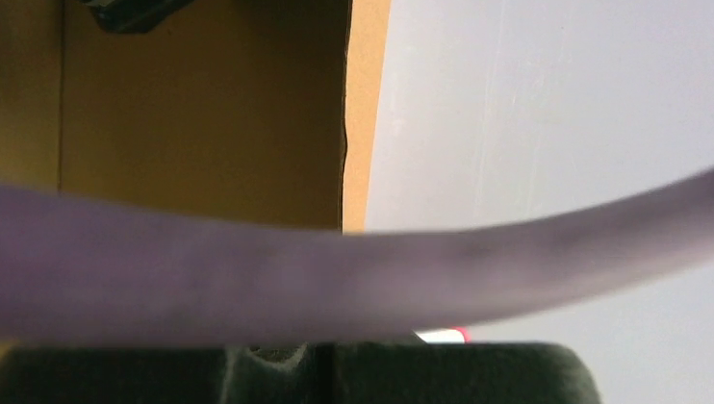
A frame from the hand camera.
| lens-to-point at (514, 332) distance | 57.9cm. |
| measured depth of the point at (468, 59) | 54.3cm. |
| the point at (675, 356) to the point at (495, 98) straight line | 39.7cm. |
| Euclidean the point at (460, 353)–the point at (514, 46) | 56.5cm. |
